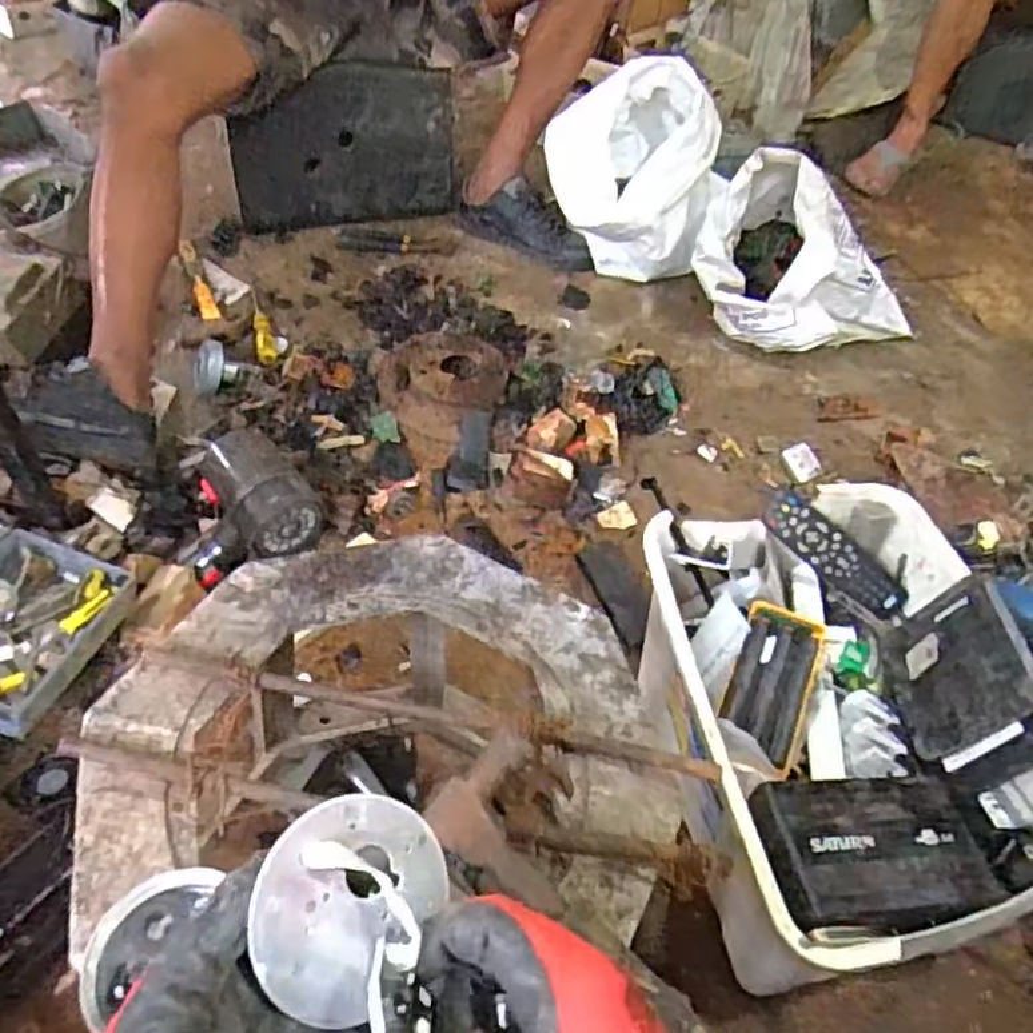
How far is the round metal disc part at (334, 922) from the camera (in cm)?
33.9
